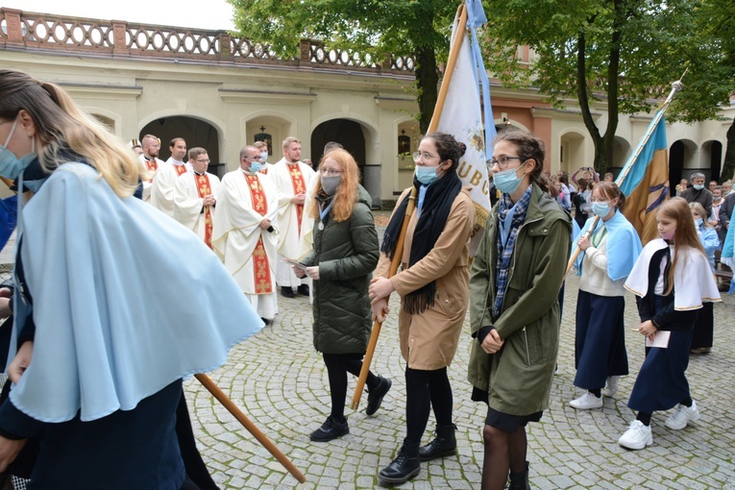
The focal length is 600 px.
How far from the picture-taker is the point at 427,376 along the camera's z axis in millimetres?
3361

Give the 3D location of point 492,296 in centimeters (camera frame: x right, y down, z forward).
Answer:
(64, 26, 305)

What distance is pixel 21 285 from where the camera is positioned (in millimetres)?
1694

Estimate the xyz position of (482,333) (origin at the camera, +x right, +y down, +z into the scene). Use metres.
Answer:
(0.57, 0.44, 2.96)

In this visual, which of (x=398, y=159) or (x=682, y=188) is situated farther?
(x=398, y=159)

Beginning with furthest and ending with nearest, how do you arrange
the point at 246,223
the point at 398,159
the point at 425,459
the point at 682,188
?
the point at 398,159, the point at 682,188, the point at 246,223, the point at 425,459

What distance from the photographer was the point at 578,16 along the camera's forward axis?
13.8 metres

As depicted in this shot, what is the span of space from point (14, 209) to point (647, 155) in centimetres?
569

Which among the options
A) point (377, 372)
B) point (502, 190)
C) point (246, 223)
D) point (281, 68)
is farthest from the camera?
point (281, 68)

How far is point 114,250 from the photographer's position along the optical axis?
1.68 m

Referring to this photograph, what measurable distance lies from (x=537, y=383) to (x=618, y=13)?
646 inches

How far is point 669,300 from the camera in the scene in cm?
409

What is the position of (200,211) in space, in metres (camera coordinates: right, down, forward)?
(-2.42, -0.48, 8.65)

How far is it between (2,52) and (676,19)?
17450 mm

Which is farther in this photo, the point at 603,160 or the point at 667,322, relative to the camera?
the point at 603,160

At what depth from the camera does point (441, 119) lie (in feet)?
12.9

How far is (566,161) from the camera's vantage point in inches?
1061

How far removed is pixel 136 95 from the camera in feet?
54.6

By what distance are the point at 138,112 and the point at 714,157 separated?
27.4 meters

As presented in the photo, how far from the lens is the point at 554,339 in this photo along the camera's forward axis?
2902 mm

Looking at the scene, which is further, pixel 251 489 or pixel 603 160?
pixel 603 160

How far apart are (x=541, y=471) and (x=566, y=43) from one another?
55.0 feet

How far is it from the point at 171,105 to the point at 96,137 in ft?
54.8
